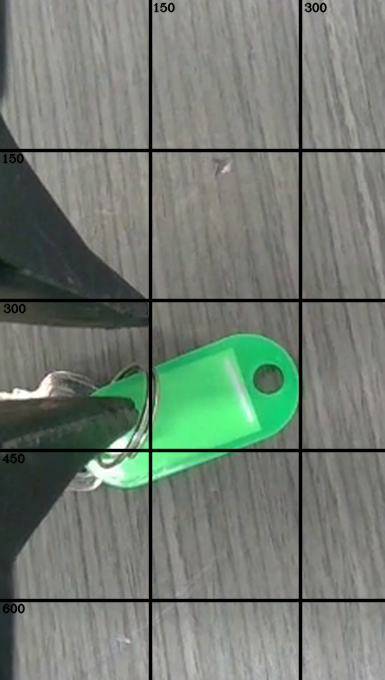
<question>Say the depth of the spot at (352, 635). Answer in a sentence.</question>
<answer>From the viewpoint of this photo, the spot at (352, 635) is 13.9 centimeters away.</answer>
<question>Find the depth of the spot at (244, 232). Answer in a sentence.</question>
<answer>The range from the camera to the spot at (244, 232) is 15.8 centimeters.</answer>
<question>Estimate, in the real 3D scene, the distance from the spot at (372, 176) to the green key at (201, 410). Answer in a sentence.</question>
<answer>The actual distance between the spot at (372, 176) and the green key at (201, 410) is close to 6.1 centimeters.</answer>
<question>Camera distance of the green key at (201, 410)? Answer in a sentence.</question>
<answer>Looking through the camera, the green key at (201, 410) is about 14.5 centimeters away.</answer>
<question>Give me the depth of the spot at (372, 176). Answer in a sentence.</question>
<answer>Measured from the camera, the spot at (372, 176) is 15.4 centimeters away.</answer>
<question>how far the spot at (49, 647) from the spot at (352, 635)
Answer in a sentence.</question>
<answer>Measured in 3D, the distance from the spot at (49, 647) to the spot at (352, 635) is 6.4 centimeters.</answer>
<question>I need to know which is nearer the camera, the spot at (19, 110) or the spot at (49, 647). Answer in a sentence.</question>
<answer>Measured from the camera, the closer of the spot at (19, 110) and the spot at (49, 647) is the spot at (49, 647).</answer>
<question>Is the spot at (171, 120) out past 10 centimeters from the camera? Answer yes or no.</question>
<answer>yes</answer>
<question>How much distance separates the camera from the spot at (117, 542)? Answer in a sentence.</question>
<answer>In this image, the depth of the spot at (117, 542) is roughly 15.4 centimeters.</answer>
